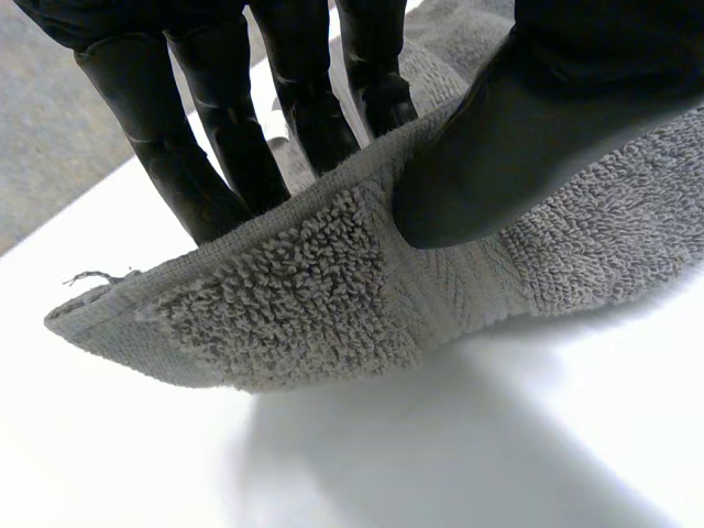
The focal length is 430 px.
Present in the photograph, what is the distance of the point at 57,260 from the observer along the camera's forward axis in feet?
1.559

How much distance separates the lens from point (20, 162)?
0.500 m

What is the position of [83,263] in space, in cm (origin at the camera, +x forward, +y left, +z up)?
(45.5, 28.7, 0.4)

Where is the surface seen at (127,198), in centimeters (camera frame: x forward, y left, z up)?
(50.0, 26.3, 8.1)

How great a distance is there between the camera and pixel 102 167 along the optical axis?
0.543 metres

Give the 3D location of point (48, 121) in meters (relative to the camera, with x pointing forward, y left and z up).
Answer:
(0.496, 0.353, 0.170)

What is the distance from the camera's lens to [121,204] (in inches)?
19.64

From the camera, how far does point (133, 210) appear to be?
0.482 m

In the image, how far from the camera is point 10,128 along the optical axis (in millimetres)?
482

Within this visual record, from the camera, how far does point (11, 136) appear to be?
1.595 feet

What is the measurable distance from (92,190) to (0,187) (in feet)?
0.307

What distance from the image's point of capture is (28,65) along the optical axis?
1.532 ft

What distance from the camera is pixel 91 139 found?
1.719 feet
